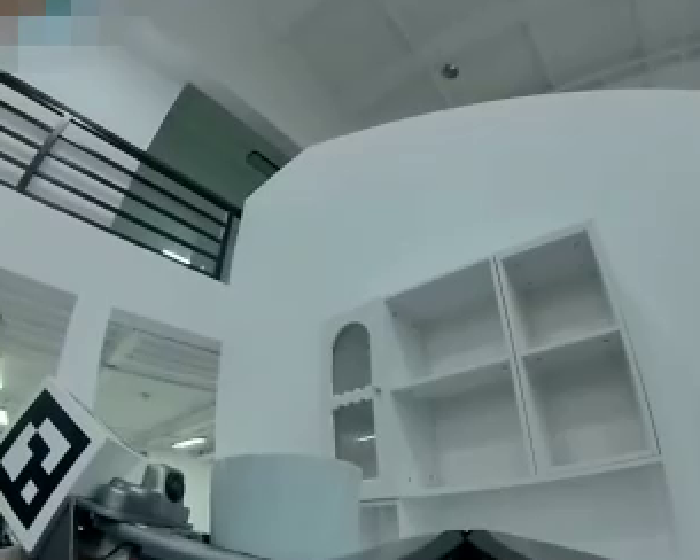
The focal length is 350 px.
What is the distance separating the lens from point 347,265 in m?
1.785

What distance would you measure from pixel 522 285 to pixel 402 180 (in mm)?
971

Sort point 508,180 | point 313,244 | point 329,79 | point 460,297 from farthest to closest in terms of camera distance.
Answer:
point 329,79
point 313,244
point 508,180
point 460,297

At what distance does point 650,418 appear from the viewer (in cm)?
48.8

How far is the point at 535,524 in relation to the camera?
72.0cm

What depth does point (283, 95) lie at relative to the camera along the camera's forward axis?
3902 mm

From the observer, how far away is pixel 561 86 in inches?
125.44

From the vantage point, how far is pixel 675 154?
0.884 meters

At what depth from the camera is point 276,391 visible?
70.91 inches

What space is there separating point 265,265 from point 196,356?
86.3 cm

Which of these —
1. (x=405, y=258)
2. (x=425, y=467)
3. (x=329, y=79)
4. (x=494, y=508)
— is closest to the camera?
(x=494, y=508)

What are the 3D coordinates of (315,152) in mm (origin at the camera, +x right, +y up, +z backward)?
(-275, 935, -2695)

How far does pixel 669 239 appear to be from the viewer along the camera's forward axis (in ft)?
2.604

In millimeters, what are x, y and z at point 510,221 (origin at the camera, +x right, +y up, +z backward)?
(584, 243, -1233)

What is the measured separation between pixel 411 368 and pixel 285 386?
2.777 feet

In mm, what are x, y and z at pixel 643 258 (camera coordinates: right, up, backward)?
(875, 119, -829)

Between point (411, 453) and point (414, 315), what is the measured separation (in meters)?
0.488

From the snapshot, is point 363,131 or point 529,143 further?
point 363,131

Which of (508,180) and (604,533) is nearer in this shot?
(604,533)

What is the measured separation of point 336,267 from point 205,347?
1316 millimetres

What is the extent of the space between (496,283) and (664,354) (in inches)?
20.91

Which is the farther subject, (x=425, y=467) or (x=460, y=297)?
(x=460, y=297)

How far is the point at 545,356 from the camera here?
0.761 metres
